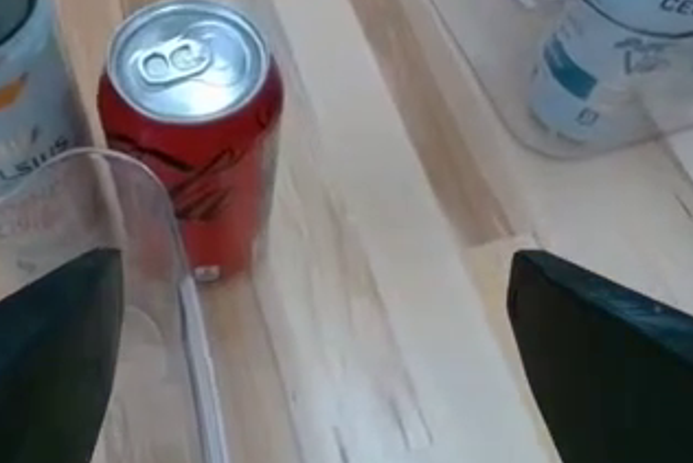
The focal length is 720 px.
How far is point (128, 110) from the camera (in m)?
0.23
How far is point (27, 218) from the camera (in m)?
0.27
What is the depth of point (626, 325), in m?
0.08
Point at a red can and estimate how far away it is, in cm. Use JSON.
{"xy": [191, 121], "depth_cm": 22.6}
